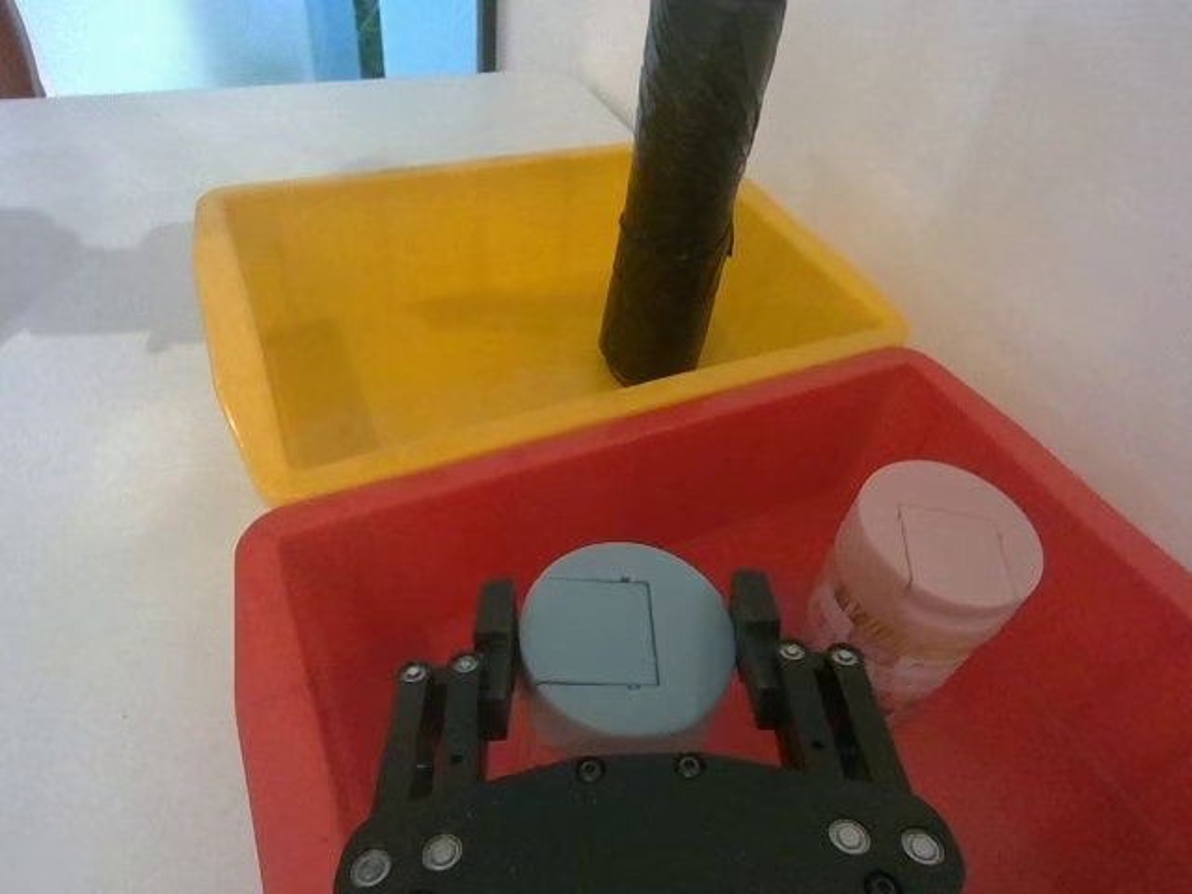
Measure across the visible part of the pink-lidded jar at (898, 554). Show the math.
True size: about 4.7 cm
Endpoints: (851, 508), (986, 640)
Apparent size = sqrt((986 - 851)^2 + (640 - 508)^2) = 189 px
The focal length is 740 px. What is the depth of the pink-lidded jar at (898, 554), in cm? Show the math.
Depth = focal length * true size / apparent size = 740 * 4.7 / 189 = 18.4 cm
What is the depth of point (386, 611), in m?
0.223
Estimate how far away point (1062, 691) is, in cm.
23.4
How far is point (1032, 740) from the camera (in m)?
0.234
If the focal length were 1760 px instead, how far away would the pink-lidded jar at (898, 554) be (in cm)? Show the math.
Depth = focal length * true size / apparent size = 1760 * 4.7 / 189 = 43.8 cm
